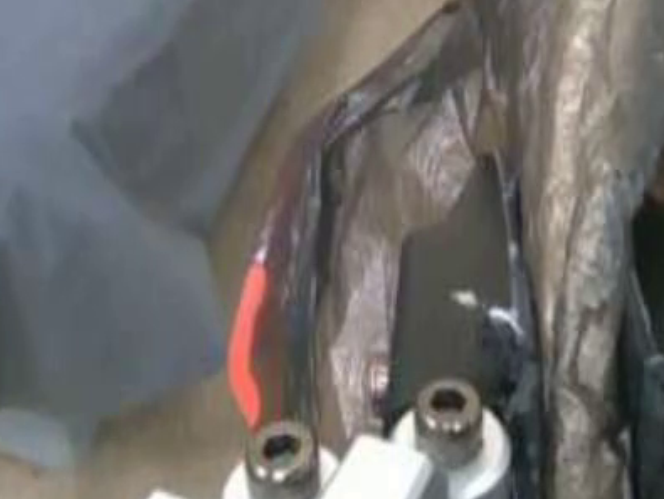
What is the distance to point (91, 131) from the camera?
475 millimetres

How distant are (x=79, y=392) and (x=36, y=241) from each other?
10.1 centimetres

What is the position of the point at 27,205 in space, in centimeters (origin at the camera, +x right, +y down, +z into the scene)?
(-15.4, -1.7, 45.1)

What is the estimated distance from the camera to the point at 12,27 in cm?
48.4

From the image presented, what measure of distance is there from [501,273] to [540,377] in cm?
1.3

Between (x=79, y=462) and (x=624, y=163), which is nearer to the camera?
(x=624, y=163)

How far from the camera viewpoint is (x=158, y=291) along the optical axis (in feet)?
1.695

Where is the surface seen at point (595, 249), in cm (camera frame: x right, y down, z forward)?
(3.6, 0.0, 11.0)

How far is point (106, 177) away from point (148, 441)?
0.245 meters

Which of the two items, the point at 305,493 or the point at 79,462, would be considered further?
the point at 79,462

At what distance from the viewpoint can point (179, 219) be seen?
1.870ft

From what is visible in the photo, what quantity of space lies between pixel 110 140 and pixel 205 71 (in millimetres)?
116

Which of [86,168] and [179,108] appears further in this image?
[179,108]

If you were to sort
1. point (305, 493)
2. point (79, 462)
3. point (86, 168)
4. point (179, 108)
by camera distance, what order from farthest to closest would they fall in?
point (79, 462), point (179, 108), point (86, 168), point (305, 493)

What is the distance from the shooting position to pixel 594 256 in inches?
4.31

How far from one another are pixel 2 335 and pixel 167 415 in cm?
22.6

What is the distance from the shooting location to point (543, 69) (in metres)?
0.126

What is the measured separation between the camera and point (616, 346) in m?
0.109

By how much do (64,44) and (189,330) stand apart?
0.484 ft

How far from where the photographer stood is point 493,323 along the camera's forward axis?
110mm

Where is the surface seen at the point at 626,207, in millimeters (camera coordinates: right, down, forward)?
(41, -4, 112)

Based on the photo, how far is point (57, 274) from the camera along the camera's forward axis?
1.553 feet

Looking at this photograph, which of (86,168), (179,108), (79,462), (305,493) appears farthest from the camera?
(79,462)
